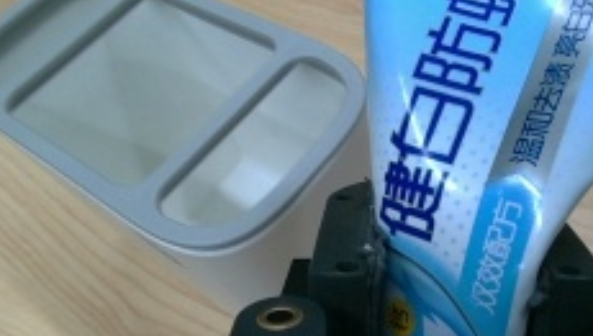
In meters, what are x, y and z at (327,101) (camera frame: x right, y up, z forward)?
(0.011, 0.021, 0.183)

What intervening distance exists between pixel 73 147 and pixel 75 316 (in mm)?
124

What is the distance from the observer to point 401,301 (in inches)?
3.15

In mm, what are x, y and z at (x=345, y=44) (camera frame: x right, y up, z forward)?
(31, 74, 342)

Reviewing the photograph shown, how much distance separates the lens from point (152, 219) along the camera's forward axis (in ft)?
0.51

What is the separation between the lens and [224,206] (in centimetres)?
16.6

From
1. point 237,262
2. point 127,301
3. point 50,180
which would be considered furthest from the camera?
point 50,180

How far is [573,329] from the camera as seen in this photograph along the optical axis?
0.07m

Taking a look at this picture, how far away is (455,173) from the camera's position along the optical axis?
0.07m

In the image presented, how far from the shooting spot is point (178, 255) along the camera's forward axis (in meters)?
0.15

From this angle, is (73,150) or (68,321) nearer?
(73,150)

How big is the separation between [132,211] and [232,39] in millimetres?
77

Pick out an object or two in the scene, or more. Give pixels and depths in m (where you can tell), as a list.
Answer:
- holder box (168,137)
- tube (473,150): 0.072 m

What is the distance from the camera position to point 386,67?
0.08 m

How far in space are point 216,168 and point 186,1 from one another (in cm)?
7.3

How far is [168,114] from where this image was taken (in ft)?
0.65

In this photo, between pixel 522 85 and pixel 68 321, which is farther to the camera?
pixel 68 321
